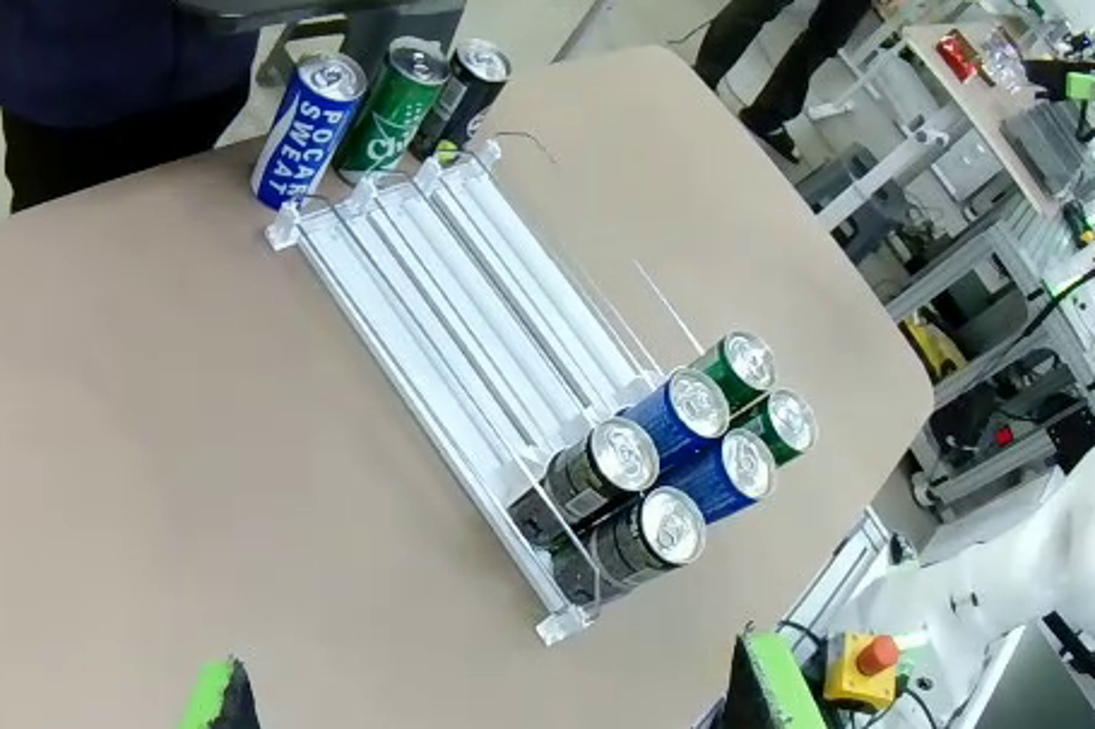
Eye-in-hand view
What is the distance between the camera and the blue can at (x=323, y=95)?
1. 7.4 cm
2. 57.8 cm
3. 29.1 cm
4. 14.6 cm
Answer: 2. 57.8 cm
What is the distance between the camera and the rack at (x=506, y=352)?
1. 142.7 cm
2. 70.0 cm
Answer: 2. 70.0 cm
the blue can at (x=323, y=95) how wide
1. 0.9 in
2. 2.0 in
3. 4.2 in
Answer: 2. 2.0 in
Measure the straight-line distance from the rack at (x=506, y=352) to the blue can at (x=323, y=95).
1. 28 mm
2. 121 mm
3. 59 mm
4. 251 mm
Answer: 4. 251 mm
